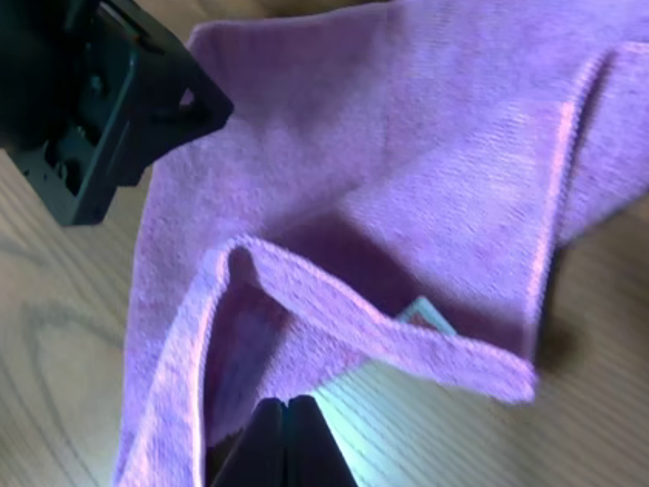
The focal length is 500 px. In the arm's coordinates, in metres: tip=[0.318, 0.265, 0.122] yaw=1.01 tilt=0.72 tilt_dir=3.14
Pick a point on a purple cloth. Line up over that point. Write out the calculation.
Purple cloth: at (464, 116)
Spot straight below the gripper: (414, 382)
Gap right in the image ~ 0.026 m
Gap up in the image ~ 0.114 m
Image right, in the arm's axes = (cos(yaw), sin(yaw)) = (cos(1.01), sin(1.01)) = (0.532, 0.847)
Image up, in the arm's axes = (-sin(yaw), cos(yaw)) = (-0.847, 0.532)
Move = gap right * image right + gap up * image up = 0.026 * (0.532, 0.847) + 0.114 * (-0.847, 0.532) = (-0.083, 0.083) m
Goal = tip + move = (0.318, 0.265) + (-0.083, 0.083) = (0.235, 0.348) m
Length of the move = sqrt((-0.083)**2 + 0.083**2) = 0.117 m
Lined up before the move (within 0.02 m)? 0.117 >= 0.02, so no
